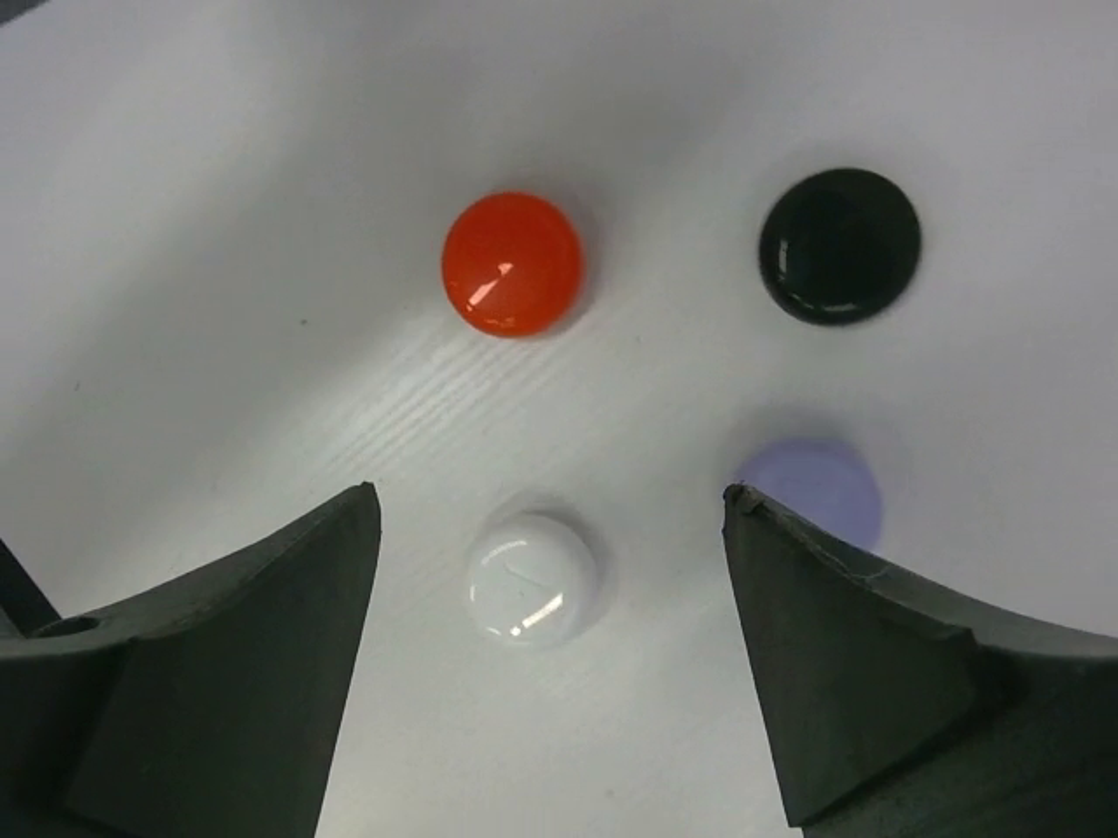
The physical width of the black disc located at column 841, row 236 comes out to 4.6cm.
Width-wise, the red disc located at column 510, row 252 comes in at 4.7cm.
The depth of the red disc located at column 510, row 252 is 22.4cm.
